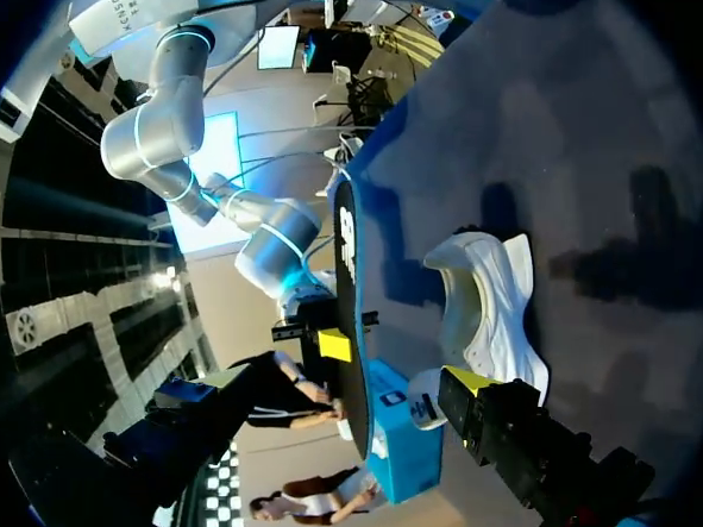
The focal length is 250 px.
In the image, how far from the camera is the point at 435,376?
257 millimetres

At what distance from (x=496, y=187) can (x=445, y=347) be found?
21.4cm

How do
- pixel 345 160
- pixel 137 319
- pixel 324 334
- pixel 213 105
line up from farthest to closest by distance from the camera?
pixel 137 319 > pixel 213 105 > pixel 345 160 > pixel 324 334

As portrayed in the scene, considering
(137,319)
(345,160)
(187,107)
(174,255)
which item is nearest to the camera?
(187,107)

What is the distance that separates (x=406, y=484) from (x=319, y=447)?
6.891 ft

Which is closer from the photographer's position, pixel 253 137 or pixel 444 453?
pixel 444 453

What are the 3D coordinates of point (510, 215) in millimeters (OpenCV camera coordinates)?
(198, -61, 264)

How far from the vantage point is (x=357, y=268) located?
17.7 centimetres

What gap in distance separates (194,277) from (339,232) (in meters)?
2.38

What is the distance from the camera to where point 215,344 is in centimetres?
222.2

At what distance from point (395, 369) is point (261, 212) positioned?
1.796 feet

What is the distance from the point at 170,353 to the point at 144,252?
244.9cm

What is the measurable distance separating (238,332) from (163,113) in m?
2.39

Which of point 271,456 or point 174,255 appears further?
point 174,255

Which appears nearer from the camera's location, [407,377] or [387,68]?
[407,377]

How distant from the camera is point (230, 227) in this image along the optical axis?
6.064 ft

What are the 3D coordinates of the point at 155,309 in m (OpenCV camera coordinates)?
(-4.484, 1.004, 4.401)

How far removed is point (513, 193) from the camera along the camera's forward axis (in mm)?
253

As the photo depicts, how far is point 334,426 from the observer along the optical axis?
2181 mm

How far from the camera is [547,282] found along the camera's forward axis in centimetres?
22.3

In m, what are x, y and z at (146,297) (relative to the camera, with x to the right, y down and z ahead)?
(-4.518, 0.703, 4.174)

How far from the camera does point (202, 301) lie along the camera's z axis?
2123 millimetres

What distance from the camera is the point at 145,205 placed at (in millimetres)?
4301
